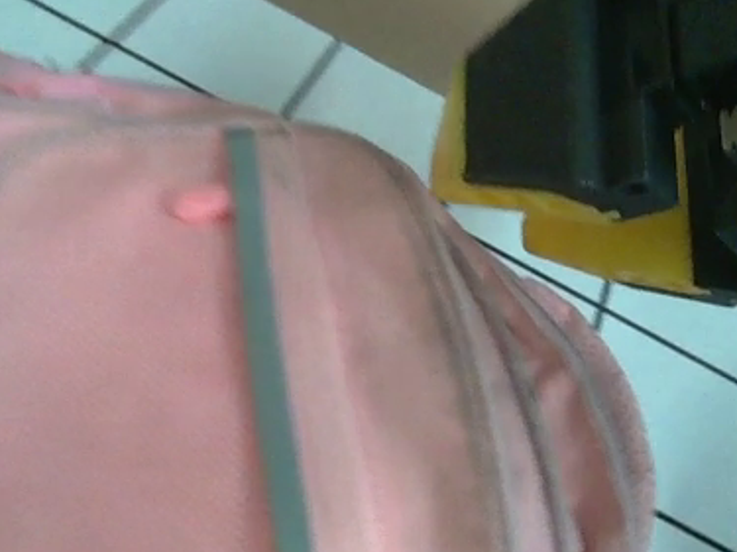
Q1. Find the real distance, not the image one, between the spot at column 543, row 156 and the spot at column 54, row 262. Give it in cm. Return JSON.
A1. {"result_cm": 15.2}

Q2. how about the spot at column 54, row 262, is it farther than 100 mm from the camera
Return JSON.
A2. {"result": true}

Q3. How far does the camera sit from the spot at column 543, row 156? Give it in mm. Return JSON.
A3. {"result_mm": 185}

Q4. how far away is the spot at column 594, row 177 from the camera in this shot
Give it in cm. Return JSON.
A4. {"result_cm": 17.8}

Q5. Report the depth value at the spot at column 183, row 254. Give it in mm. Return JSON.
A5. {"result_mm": 245}

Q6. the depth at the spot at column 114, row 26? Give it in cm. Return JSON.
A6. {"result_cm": 42.7}

